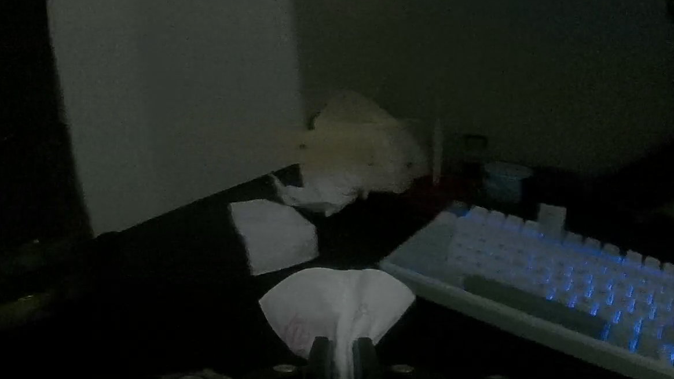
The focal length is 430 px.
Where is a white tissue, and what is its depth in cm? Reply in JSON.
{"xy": [279, 238], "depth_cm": 39.7}
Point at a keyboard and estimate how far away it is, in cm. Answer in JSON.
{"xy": [652, 322], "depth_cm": 25.7}
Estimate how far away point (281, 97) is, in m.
0.72
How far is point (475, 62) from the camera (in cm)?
50.7
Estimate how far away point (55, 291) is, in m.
0.34
